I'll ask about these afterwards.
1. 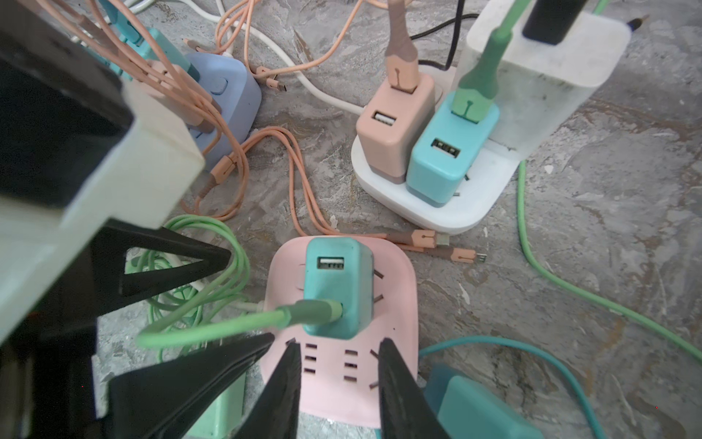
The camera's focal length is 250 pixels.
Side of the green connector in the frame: right.
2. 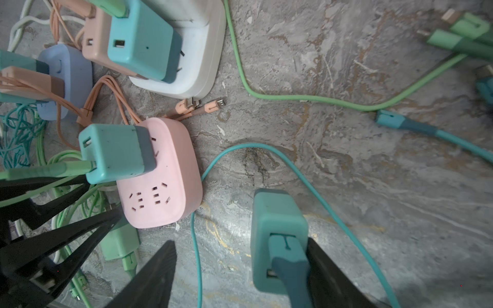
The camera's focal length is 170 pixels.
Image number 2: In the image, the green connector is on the left.
